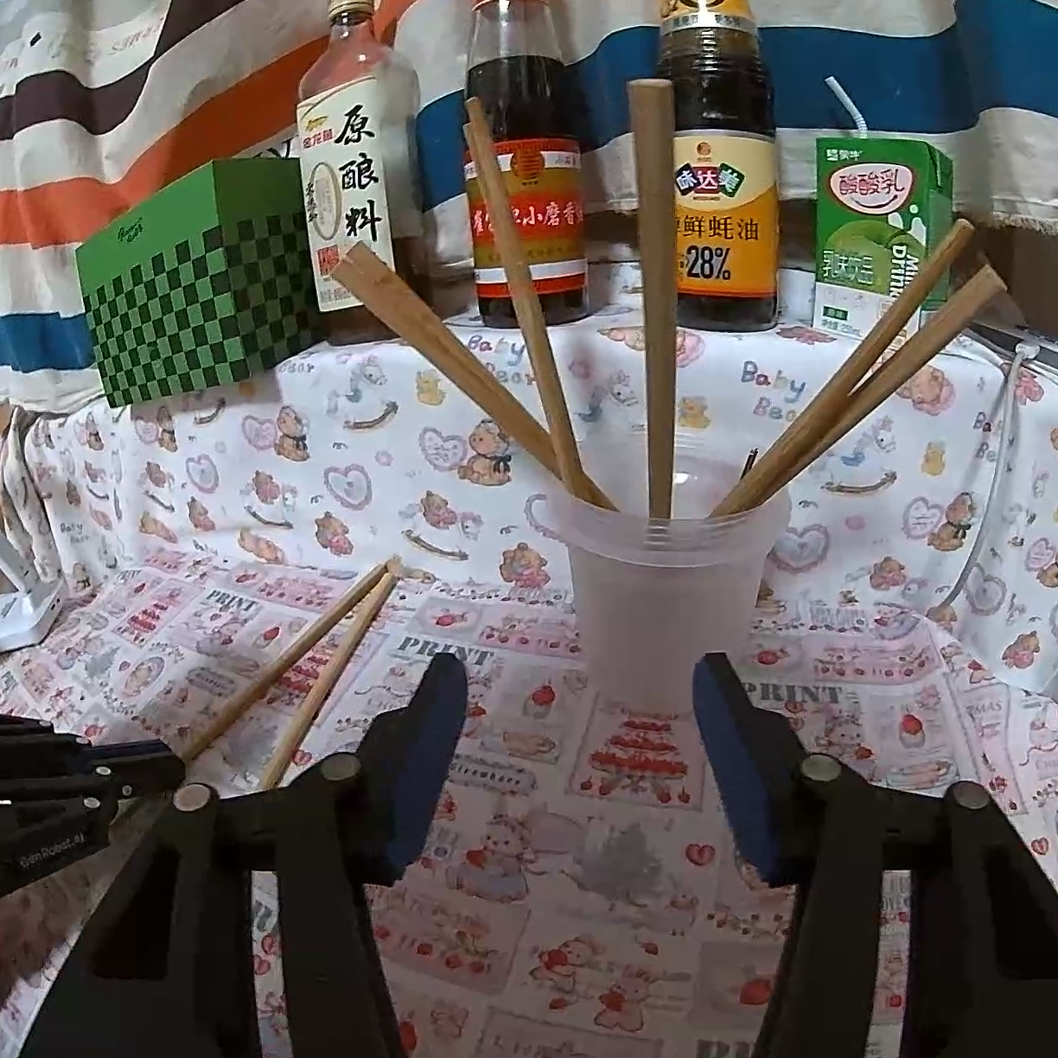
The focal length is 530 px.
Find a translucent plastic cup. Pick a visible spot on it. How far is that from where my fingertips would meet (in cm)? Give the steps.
Where the fingertips would meet: pixel (585, 672), depth ~ 12.9 cm
Translucent plastic cup: pixel (665, 593), depth ~ 18.2 cm
Forward = object depth - fingertip depth = 18.2 - 12.9 = 5.3 cm
Right of the fingertips ~ 2.8 cm
Down from the fingertips ~ -1.3 cm
Distance = sqrt(forward**2 + right**2 + down**2) = sqrt(5.3**2 + 2.8**2 + (-1.3)**2) = 6.1 cm
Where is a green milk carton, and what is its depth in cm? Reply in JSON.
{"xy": [881, 191], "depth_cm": 18.3}
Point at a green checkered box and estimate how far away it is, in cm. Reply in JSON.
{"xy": [199, 292], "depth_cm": 22.0}
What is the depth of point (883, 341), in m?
0.105
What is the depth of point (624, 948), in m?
0.132
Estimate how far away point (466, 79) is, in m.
0.205
